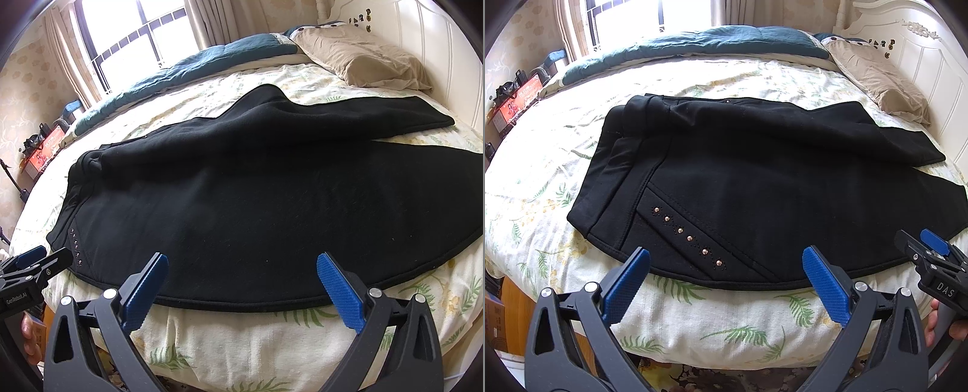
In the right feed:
Give the depth of the bed @ x=696, y=316 relative to the camera.
1. 7.7 inches
2. 5.4 inches

2

Give the depth of pixel x=775, y=88 relative to the camera.
1. 15.9 inches
2. 4.5 inches
3. 8.5 inches

1

Give the depth of pixel x=809, y=97 relative to the camera.
1. 30.1 inches
2. 60.6 inches
3. 14.9 inches
4. 7.4 inches

3

